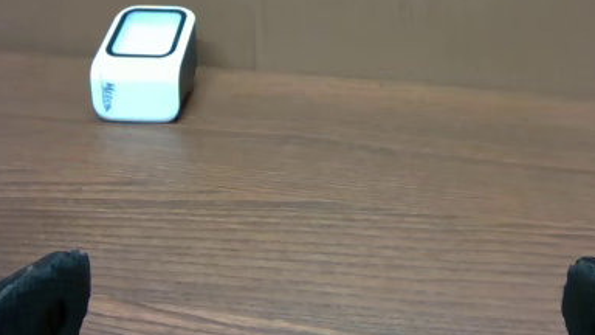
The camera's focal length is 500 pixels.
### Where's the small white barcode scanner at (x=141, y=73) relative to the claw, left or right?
left

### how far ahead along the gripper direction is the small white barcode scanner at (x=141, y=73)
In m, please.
0.38

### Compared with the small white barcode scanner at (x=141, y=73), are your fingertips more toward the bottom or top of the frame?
bottom

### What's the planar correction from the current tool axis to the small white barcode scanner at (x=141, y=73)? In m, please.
left 0.18, then down 0.11

